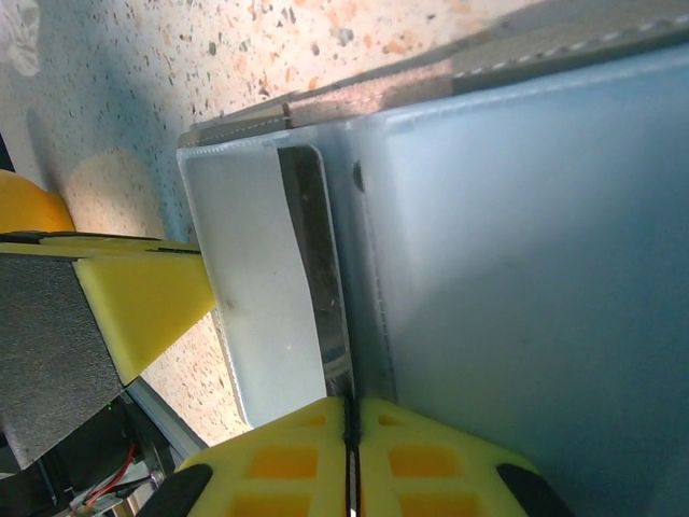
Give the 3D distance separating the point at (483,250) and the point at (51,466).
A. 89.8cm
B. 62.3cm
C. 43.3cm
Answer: C.
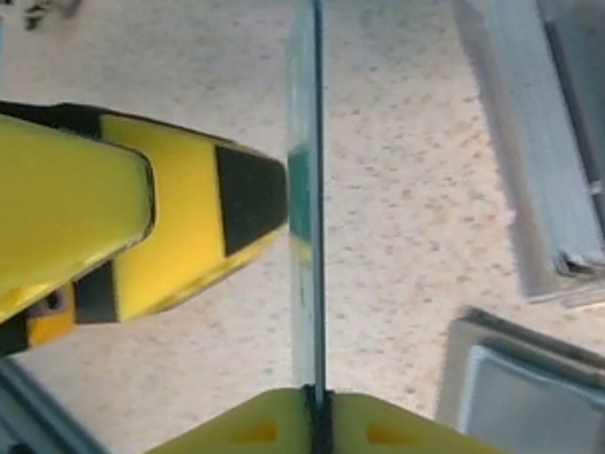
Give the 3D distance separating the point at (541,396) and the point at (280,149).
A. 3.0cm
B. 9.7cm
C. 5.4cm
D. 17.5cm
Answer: D.
